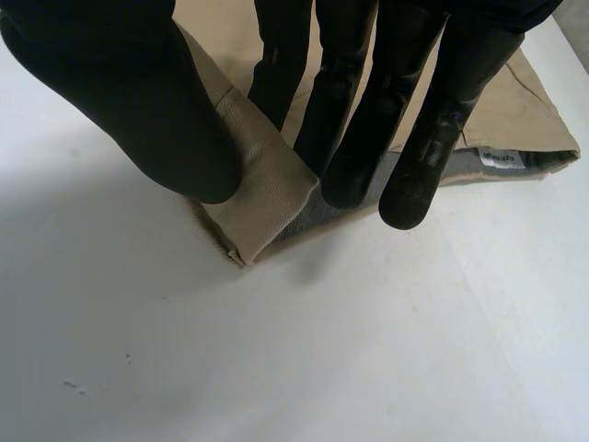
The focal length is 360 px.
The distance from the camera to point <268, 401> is 5.3 in.
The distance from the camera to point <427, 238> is 8.4 in.
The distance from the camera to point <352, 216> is 7.4 in.
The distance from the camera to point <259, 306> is 5.7 in.
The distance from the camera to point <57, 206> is 4.9 in.
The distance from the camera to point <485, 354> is 8.1 in.
